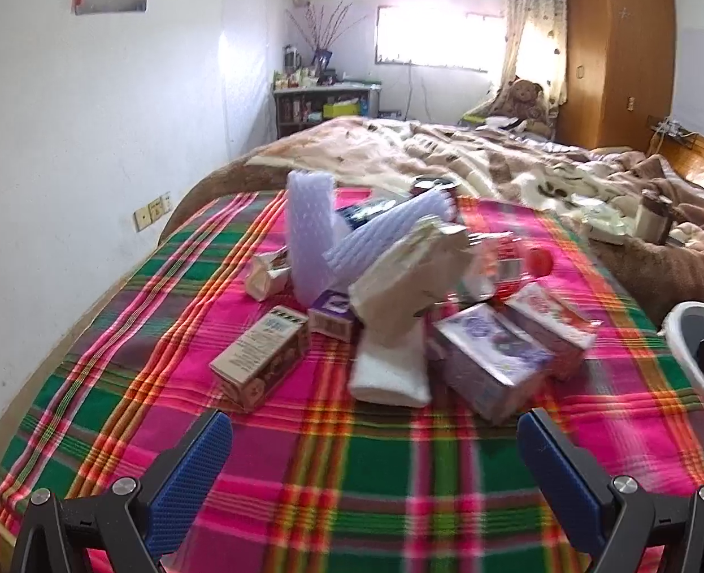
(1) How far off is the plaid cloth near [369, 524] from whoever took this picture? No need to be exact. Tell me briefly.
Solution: 141 mm from the camera.
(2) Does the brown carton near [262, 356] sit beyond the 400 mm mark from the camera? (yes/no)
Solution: no
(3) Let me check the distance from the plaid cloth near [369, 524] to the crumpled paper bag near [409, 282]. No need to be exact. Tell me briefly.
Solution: Approximately 142 mm.
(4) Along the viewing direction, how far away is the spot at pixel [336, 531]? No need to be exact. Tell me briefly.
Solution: It's 138 mm away.
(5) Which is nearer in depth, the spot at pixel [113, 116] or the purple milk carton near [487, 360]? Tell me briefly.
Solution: It looks like the purple milk carton near [487, 360] is nearer.
